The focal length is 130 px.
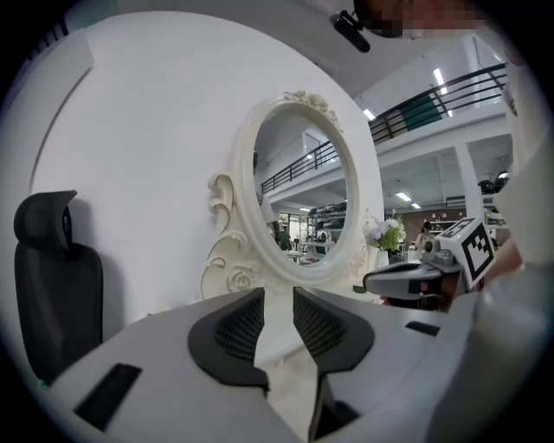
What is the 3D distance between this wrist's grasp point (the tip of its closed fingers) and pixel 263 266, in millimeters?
203

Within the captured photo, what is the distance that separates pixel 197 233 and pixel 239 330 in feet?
0.75

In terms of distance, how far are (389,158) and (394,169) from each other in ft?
1.32

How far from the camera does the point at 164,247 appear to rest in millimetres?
218

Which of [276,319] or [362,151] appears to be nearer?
[276,319]

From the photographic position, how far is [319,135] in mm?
487

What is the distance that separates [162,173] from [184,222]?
124 millimetres

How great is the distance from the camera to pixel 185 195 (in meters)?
0.24

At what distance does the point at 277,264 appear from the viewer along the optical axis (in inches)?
12.02

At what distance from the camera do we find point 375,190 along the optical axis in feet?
2.21

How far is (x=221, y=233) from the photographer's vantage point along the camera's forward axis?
261 millimetres

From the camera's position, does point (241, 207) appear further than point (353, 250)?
No

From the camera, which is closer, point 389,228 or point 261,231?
point 261,231

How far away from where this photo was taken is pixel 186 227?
9.37 inches

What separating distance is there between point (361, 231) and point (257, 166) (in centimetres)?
49.2

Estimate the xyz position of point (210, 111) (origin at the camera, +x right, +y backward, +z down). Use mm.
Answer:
(-175, -262, -292)

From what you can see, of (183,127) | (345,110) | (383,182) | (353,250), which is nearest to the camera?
(183,127)

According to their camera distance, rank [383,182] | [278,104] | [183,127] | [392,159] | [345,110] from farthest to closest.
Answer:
[383,182]
[392,159]
[345,110]
[278,104]
[183,127]

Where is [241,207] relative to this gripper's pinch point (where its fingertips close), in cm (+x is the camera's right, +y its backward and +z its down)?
(-8.5, -16.3, -8.4)

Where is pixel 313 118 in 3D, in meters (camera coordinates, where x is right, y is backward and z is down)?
(0.152, -0.451, -0.428)

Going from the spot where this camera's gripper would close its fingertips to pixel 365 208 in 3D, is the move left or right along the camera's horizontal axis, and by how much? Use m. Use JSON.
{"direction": "right", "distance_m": 0.391}

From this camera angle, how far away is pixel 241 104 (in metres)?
0.30

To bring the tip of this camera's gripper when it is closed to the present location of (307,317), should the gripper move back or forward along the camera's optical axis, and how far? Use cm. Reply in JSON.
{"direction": "back", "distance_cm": 2.6}

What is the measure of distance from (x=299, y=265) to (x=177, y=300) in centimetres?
31.1

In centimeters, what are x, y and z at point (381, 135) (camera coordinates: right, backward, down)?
(241.5, -222.0, -200.6)

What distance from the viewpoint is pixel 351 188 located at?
21.07 inches

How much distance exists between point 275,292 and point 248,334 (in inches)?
9.98
